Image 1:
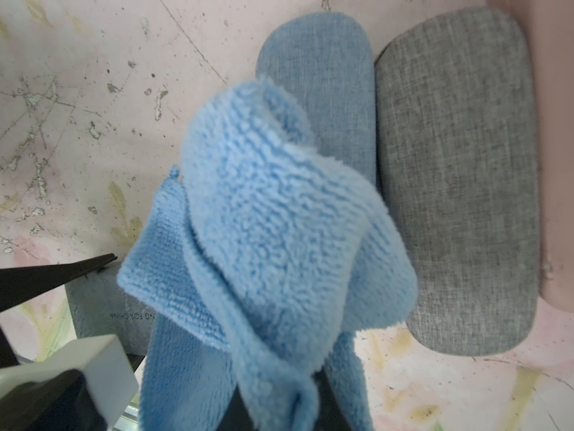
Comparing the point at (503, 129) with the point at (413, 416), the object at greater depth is the point at (413, 416).
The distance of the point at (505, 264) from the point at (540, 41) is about 8.8 cm.
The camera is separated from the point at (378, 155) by 12.5 cm.
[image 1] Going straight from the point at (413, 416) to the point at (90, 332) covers 27.2 cm.
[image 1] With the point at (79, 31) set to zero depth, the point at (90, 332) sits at 2.9 cm.
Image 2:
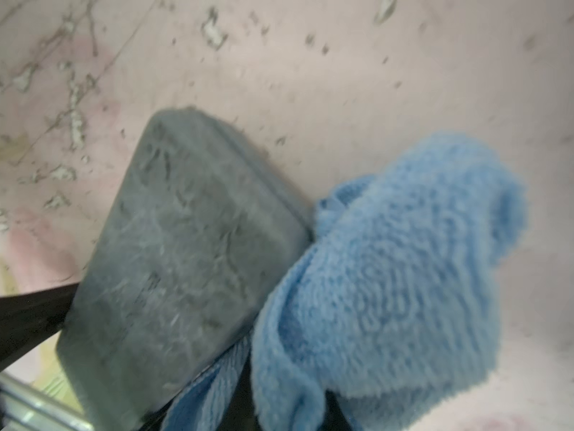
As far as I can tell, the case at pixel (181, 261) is 8.9 cm from the camera.
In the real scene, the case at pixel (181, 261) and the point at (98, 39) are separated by 10.1 cm, point to point.
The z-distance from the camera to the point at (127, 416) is 11.8 cm.
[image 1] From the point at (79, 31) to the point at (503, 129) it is 27.3 cm.
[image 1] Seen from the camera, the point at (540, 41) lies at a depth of 10.1 cm.
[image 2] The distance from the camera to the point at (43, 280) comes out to 15.7 cm.
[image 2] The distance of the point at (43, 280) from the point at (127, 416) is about 10.7 cm.
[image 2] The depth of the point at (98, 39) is 10.4 cm.
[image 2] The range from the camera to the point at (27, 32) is 11.0 cm.
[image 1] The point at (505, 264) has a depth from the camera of 11.5 cm.
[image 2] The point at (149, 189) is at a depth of 8.7 cm.
